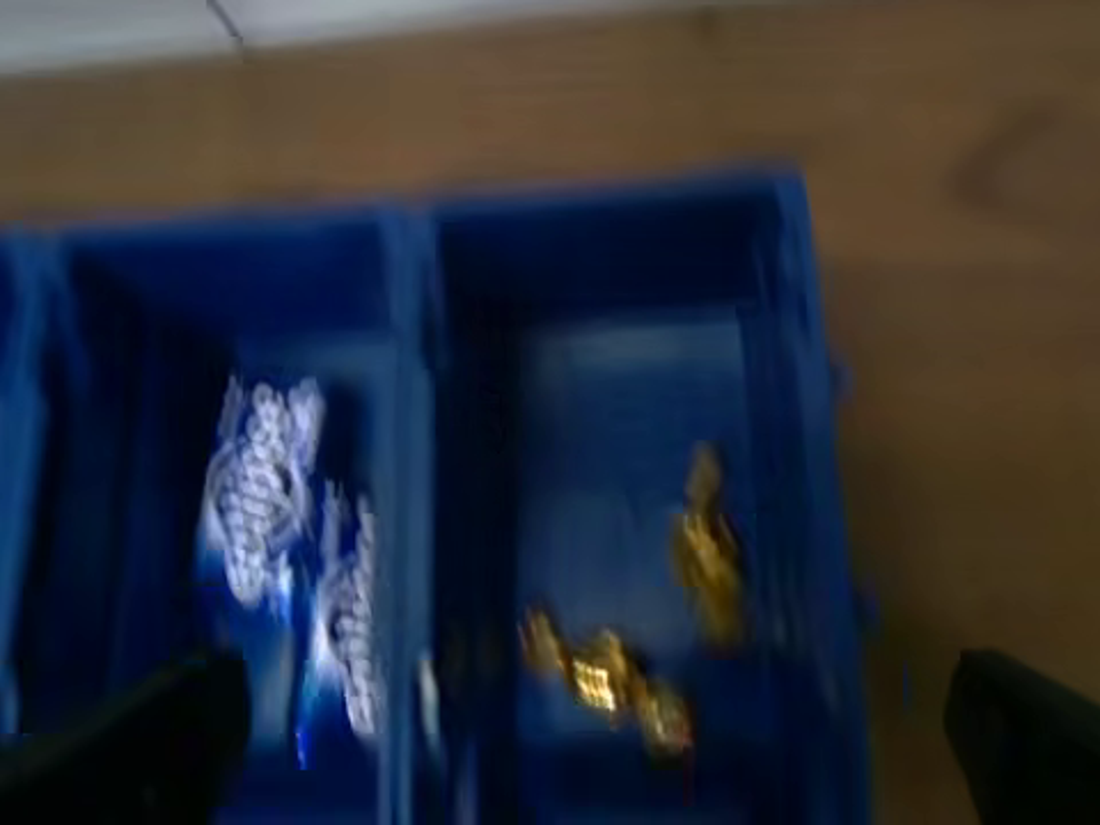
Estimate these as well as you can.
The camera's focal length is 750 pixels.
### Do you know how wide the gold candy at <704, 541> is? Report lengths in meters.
0.020 meters

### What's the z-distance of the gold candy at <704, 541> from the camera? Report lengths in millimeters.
240 millimeters

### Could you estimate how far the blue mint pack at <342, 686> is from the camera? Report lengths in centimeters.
20.9 centimeters

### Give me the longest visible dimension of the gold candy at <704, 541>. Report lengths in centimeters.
5.5 centimeters

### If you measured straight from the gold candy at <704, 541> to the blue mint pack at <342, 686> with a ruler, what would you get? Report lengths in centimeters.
11.5 centimeters

